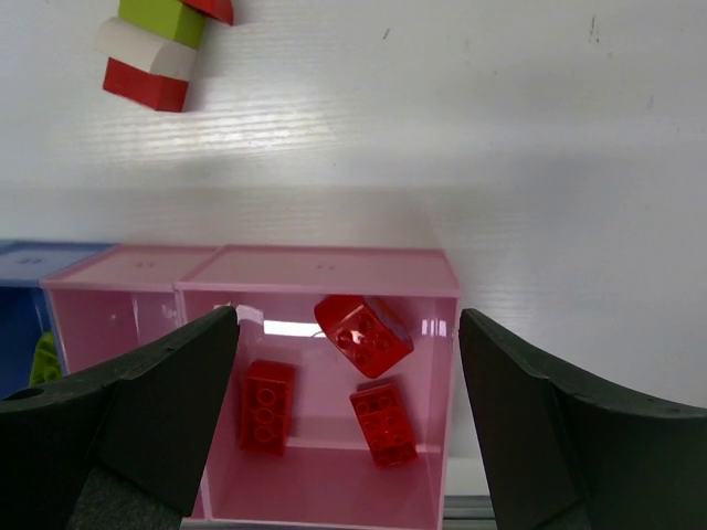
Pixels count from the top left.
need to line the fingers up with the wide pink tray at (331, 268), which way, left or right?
left
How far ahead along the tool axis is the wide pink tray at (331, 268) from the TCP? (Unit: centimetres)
7.8
